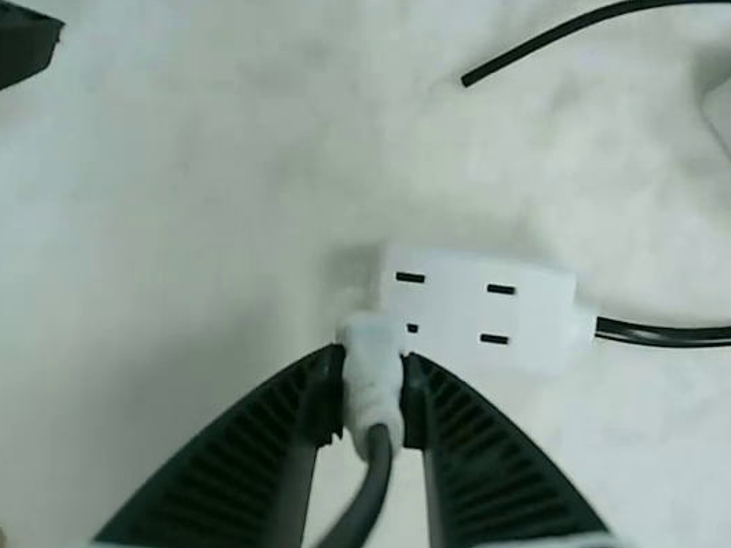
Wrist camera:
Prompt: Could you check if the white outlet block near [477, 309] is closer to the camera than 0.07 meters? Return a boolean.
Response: False

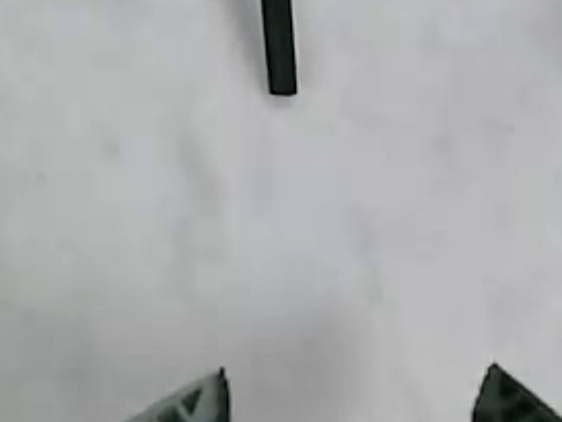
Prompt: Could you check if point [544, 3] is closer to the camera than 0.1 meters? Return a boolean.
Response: False

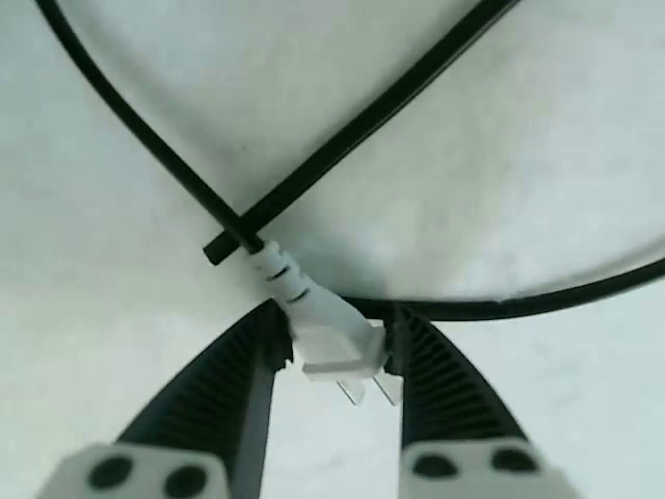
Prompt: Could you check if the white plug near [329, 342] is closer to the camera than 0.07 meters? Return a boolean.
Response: False

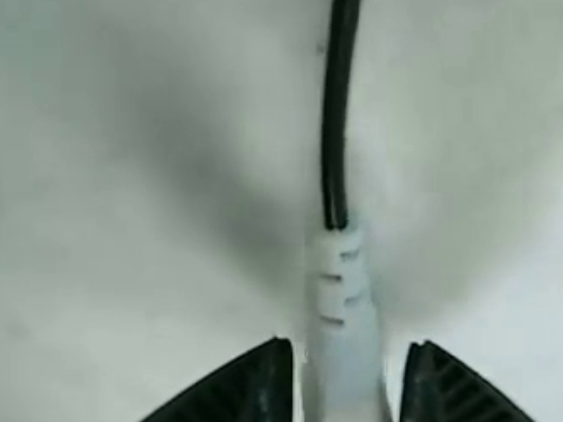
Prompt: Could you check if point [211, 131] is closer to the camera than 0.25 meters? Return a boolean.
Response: True

